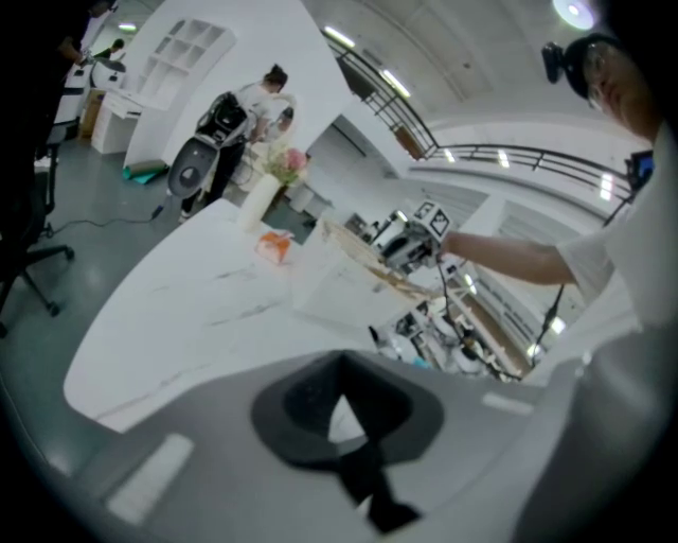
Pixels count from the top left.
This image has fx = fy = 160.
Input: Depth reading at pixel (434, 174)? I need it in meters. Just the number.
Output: 2.4
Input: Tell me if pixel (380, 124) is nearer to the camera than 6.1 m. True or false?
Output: True
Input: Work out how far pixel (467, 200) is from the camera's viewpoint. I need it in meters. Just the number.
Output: 2.1
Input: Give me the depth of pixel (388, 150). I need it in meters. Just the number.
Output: 2.9
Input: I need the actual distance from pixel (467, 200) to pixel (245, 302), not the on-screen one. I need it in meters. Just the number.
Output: 3.1
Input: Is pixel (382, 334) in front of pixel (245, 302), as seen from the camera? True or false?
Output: False
